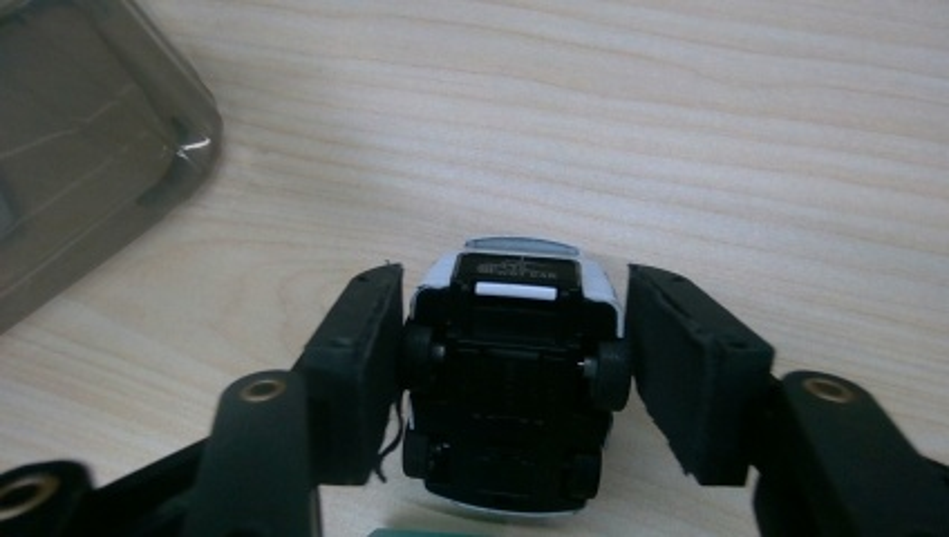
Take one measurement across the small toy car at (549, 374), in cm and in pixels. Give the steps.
Actual size ≈ 3.9 cm
Opposite edges: (403, 374), (630, 374)
Size in pixels = 630 - 403 = 227 px
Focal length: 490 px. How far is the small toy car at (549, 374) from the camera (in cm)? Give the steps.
Depth = focal length · actual size / size in pixels = 490 · 3.9 / 227 = 8.4 cm
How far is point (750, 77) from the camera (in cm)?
15.1
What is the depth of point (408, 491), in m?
0.128
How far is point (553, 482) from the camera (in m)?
0.091
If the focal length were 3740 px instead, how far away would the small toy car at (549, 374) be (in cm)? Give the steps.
Depth = focal length · actual size / size in pixels = 3740 · 3.9 / 227 = 64.3 cm
